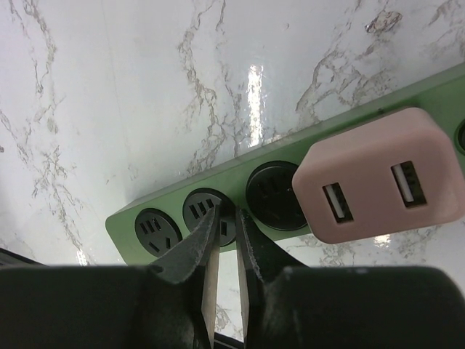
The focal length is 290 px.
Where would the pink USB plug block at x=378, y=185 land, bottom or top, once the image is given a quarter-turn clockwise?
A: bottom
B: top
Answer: A
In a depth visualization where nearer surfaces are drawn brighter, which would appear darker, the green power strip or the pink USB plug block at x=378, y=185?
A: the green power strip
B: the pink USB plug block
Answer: A
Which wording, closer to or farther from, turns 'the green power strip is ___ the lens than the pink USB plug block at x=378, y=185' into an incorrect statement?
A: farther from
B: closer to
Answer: B
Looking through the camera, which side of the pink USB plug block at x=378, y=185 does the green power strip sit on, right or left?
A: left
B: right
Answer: A
